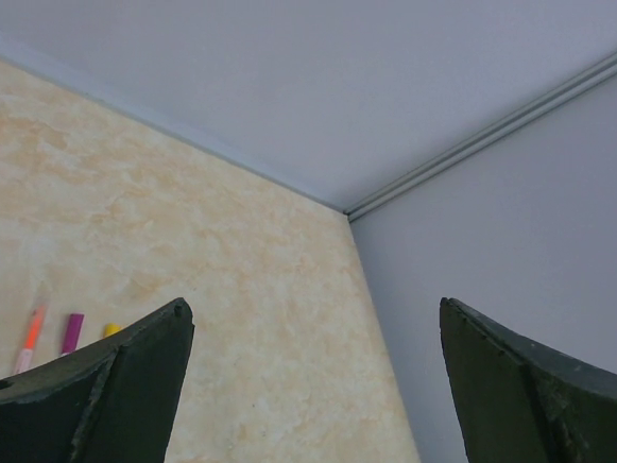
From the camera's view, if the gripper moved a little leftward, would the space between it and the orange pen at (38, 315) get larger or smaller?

Smaller

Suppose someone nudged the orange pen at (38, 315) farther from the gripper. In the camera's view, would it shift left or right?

Left

